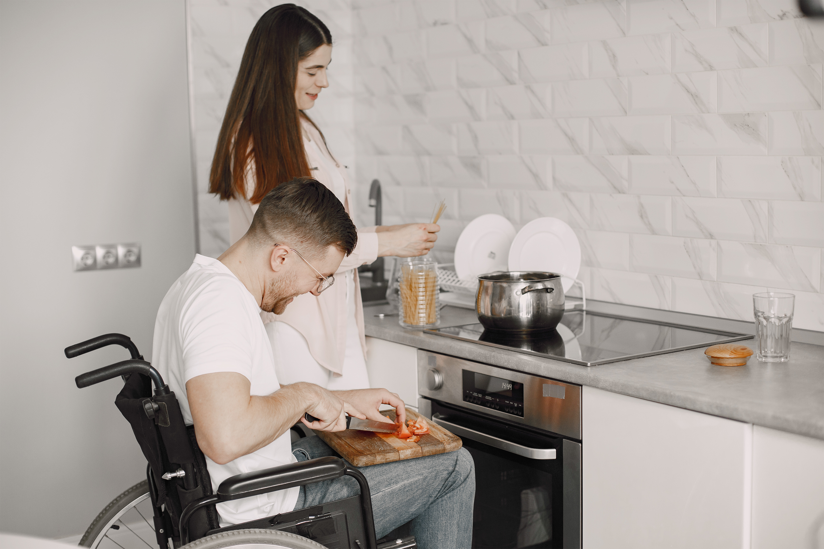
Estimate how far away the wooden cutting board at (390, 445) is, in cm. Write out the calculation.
Edge pixels: (313, 430), (461, 445)
True size ≈ 32.9 cm
Size in pixels = √((461 − 313)² + (445 − 430)²) = 149 px
Focal length ≈ 790 px
Distance = focal length × true size / size in pixels = 790 × 32.9 / 149 = 174.4 cm
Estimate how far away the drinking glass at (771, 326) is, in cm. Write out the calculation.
Edge pixels: (773, 292), (773, 362)
True size ≈ 15.6 cm
Size in pixels = 362 − 292 = 70 px
Distance = focal length × true size / size in pixels = 790 × 15.6 / 70 = 176.1 cm
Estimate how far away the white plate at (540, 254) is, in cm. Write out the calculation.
Edge pixels: (514, 238), (580, 265)
True size ≈ 22.8 cm
Size in pixels = √((580 − 514)² + (265 − 238)²) = 71 px
Distance = focal length × true size / size in pixels = 790 × 22.8 / 71 = 253.7 cm
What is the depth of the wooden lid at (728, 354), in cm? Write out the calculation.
Edge pixels: (704, 352), (753, 352)
True size ≈ 10.9 cm
Size in pixels = 753 − 704 = 49 px
Distance = focal length × true size / size in pixels = 790 × 10.9 / 49 = 175.7 cm
